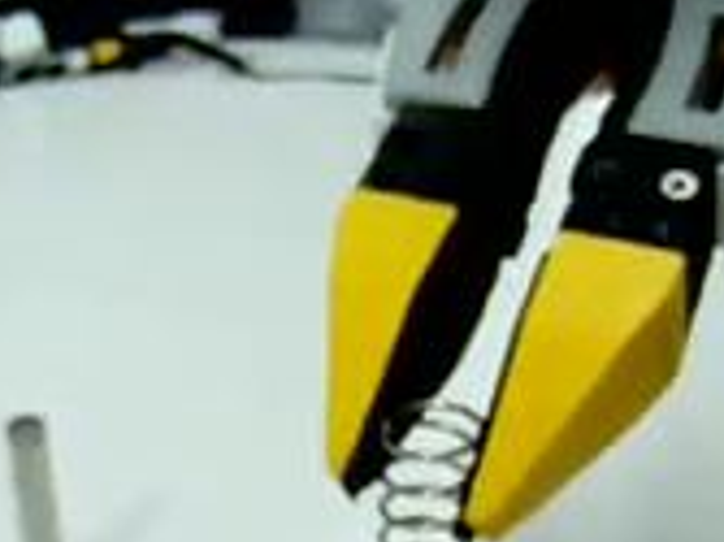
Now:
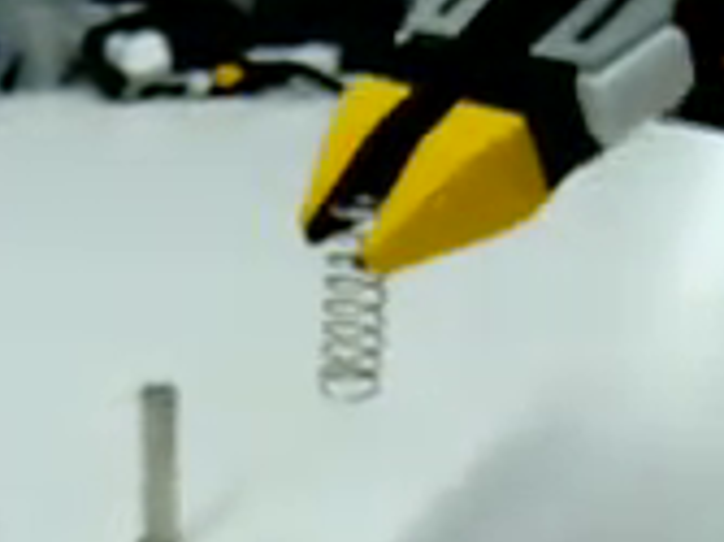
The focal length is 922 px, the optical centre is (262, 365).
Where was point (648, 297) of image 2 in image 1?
hidden
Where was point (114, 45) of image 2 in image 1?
out of view
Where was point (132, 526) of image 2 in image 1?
out of view
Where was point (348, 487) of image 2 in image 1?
[247, 501]
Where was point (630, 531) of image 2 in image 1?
[555, 523]
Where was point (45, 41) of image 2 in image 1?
out of view
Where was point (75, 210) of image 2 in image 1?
out of view
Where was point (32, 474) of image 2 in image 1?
out of view
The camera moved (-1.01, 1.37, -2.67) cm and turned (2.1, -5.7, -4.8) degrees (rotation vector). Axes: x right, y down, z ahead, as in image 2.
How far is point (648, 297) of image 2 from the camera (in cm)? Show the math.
Match in image 1: hidden, so can't triangulate
Depth ≈ 56.5 cm
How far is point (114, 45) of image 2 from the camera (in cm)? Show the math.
Match in image 1: out of view, so can't triangulate
Depth ≈ 126.9 cm
